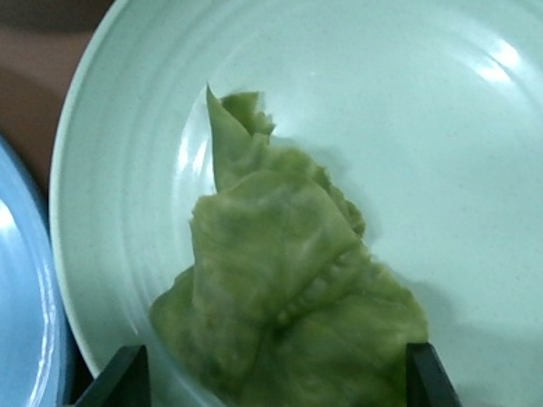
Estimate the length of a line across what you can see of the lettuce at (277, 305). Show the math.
Actual size ≈ 6.4 cm
Opposite edges: (186, 369), (365, 245)
Size in the image = √((365 - 186)² + (369 - 245)²) = 218 px
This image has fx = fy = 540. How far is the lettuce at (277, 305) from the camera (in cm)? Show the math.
Distance from the camera = focal length × actual size / size in the image = 540 × 6.4 / 218 = 15.9 cm
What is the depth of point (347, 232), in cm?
15.5
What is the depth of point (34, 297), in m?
0.192
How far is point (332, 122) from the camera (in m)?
0.169
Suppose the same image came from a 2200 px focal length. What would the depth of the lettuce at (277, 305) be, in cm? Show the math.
Distance from the camera = focal length × actual size / size in the image = 2200 × 6.4 / 218 = 64.6 cm
